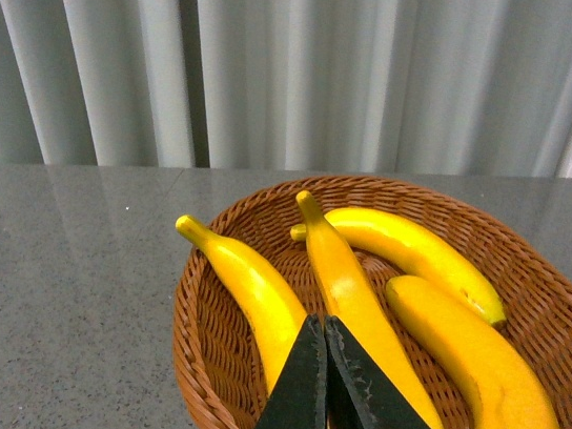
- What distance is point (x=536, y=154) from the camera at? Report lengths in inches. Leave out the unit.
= 24.6
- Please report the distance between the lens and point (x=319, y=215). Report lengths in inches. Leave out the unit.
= 11.8
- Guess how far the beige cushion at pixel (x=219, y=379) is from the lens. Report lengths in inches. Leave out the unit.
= no beige cushion in view
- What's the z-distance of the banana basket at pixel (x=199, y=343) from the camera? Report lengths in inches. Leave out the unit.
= 8.8
